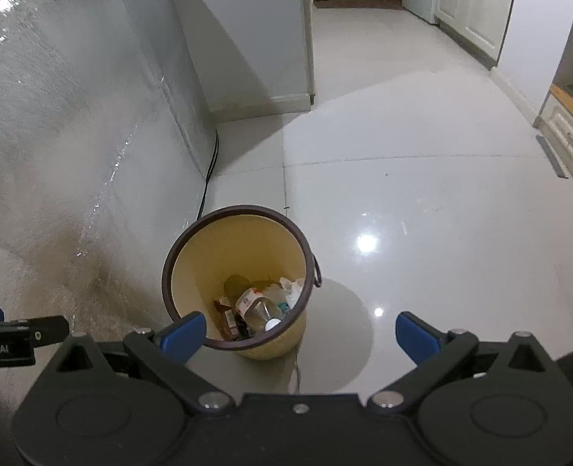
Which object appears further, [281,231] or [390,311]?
[390,311]

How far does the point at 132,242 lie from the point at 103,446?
1.751 ft

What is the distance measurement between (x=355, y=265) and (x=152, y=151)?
0.55 meters

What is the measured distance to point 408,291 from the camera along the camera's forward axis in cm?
66.1

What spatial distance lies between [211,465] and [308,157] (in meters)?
0.95

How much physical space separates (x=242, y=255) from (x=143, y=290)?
0.22 metres

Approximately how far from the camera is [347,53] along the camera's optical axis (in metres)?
1.38

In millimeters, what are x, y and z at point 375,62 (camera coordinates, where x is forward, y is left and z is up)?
(1291, -441, 878)

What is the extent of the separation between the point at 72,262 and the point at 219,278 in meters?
0.33

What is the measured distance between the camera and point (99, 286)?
399mm

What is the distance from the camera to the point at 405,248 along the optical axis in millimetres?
723

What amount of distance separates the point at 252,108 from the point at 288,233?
2.459ft

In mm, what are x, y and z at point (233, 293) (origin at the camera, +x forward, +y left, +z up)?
(657, 121, -136)

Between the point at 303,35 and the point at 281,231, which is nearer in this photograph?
the point at 281,231

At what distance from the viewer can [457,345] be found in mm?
76

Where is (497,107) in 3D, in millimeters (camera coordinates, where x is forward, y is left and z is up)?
(1032, -974, 598)

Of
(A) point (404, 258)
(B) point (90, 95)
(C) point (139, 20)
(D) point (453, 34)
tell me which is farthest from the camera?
(D) point (453, 34)

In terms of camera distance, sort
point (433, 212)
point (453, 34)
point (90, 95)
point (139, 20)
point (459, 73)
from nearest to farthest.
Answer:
1. point (90, 95)
2. point (139, 20)
3. point (433, 212)
4. point (459, 73)
5. point (453, 34)

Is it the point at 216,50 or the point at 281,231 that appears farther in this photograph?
the point at 216,50

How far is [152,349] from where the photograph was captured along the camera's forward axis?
78 mm

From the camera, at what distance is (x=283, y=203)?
33.34 inches

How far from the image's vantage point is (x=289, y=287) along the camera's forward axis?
24.04 inches

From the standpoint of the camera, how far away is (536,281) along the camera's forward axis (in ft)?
1.98
